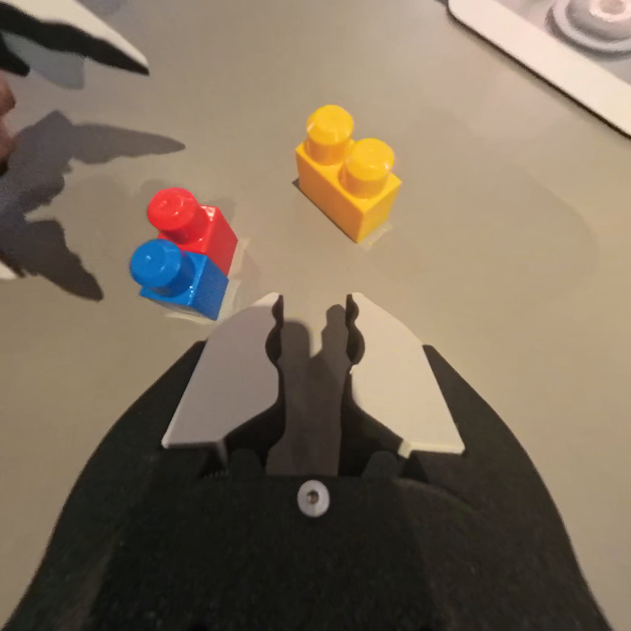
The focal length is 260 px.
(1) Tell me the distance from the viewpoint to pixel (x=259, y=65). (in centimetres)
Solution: 23.9 cm.
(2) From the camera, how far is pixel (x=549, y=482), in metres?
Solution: 0.150 m.
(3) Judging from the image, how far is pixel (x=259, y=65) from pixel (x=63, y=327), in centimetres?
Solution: 27.1 cm.
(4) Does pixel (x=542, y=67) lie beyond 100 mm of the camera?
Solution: Yep.
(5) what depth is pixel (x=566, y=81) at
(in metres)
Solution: 0.214 m.
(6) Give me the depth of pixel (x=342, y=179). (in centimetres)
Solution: 15.6 cm.
